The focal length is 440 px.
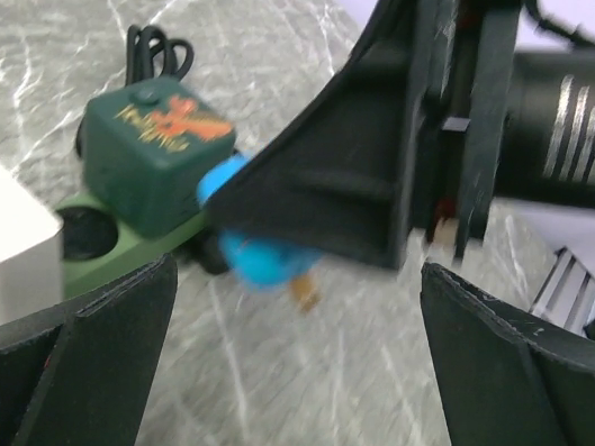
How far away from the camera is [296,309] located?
319 millimetres

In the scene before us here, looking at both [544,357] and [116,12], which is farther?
[116,12]

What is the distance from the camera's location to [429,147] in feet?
0.466

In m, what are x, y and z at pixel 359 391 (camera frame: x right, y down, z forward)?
(0.044, 0.118, 0.308)

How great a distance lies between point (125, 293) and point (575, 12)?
1.980 feet

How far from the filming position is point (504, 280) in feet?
1.582

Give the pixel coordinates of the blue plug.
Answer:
[260,260]

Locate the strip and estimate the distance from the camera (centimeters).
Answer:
(125, 239), 23.5 centimeters

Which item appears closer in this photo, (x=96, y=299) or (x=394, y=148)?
(x=96, y=299)

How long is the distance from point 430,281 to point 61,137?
267 mm

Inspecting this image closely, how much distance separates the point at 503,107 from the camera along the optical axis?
127mm

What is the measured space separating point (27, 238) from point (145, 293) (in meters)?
0.060

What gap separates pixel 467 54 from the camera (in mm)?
135

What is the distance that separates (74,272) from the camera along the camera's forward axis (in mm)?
214

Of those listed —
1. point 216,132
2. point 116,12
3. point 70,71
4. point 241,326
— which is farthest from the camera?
point 116,12

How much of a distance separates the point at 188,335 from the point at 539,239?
19.93 inches

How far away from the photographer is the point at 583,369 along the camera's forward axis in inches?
2.44

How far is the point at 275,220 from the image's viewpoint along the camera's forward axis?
0.158 metres

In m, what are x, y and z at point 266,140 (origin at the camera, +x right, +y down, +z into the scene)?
(-0.028, -0.075, 0.404)
